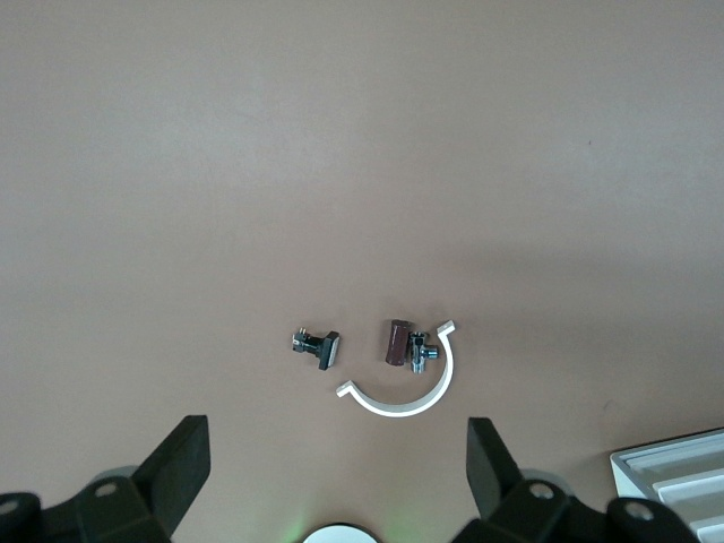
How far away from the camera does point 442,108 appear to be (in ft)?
1.907

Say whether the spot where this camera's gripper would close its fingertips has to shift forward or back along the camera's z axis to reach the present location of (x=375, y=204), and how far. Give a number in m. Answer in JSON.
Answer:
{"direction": "forward", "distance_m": 0.446}

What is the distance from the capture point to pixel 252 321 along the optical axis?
651 mm

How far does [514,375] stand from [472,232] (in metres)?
0.224

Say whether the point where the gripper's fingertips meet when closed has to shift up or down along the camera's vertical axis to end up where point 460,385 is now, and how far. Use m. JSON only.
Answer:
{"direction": "down", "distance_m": 0.101}

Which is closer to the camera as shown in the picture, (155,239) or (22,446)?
(155,239)

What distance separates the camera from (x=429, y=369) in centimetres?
65.5

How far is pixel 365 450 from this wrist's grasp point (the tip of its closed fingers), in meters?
0.563

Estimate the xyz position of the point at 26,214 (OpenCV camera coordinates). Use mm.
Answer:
(-493, -90, 632)

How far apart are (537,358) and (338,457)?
0.343 metres

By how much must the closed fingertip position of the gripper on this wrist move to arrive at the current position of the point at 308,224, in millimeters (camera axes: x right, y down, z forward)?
(-70, -135, 455)

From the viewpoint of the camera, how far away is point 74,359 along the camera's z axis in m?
0.674

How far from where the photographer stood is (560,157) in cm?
58.8

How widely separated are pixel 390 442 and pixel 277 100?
0.529 metres

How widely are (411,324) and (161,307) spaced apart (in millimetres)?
373

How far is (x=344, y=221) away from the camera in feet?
2.023

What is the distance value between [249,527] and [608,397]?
23.93 inches

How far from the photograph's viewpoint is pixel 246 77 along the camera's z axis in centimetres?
58.2

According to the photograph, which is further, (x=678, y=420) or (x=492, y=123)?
(x=678, y=420)

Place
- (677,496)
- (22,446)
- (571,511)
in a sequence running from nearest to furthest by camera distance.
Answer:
1. (571,511)
2. (677,496)
3. (22,446)

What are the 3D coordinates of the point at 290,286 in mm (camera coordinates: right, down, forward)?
(-110, 15, 638)

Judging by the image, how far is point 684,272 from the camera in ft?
2.007

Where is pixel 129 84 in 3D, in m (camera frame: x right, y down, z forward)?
(-0.320, -0.261, 0.590)

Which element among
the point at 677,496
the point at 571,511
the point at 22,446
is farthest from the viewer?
the point at 22,446

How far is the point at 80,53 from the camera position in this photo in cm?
58.5

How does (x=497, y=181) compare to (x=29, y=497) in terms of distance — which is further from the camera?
(x=497, y=181)

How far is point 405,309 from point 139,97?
1.543ft
